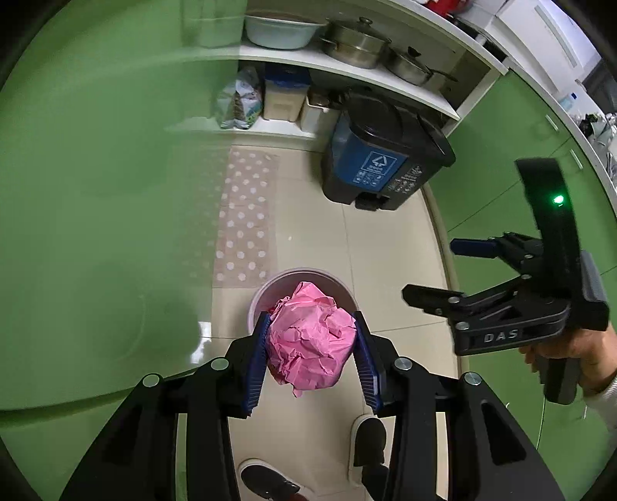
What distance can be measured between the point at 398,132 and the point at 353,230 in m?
0.404

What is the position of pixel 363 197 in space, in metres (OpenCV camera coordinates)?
(0.207, -0.252, 0.897)

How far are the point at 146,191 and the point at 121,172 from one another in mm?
55

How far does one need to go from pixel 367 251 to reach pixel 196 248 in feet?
2.021

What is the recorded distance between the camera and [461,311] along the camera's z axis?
12.2cm

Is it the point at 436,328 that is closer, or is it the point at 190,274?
the point at 190,274

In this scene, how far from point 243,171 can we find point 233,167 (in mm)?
47

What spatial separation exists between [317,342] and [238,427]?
0.676 metres

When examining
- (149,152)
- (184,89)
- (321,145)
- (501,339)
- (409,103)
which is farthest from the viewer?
(321,145)

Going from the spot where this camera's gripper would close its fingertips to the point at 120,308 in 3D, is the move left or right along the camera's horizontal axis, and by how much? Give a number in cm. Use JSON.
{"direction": "left", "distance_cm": 14.4}

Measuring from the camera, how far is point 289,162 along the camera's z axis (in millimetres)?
931

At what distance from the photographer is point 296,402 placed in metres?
0.621

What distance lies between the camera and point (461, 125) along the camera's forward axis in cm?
74.5

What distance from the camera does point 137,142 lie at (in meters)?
0.135

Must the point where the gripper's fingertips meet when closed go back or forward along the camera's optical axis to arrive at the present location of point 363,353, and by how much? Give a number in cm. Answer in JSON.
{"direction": "back", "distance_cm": 4.2}

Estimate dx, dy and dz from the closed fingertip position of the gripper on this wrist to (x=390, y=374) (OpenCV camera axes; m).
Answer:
(0.028, 0.005, -0.057)

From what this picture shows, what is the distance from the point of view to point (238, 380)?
0.232 feet

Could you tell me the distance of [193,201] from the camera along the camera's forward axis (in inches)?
14.67

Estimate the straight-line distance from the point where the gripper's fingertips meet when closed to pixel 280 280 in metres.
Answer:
0.347

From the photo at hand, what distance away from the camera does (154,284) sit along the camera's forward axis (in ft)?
0.700

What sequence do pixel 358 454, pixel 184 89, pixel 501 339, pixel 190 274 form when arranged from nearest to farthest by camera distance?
pixel 501 339 → pixel 184 89 → pixel 190 274 → pixel 358 454

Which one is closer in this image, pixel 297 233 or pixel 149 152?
pixel 149 152

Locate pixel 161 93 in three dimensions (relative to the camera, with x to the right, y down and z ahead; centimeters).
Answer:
(-14.1, -15.8, 14.7)

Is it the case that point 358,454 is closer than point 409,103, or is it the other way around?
point 358,454

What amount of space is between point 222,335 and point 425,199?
42.22 inches

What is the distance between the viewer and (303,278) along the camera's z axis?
489 mm

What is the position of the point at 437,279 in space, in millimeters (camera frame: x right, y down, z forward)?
(545, 81, 915)
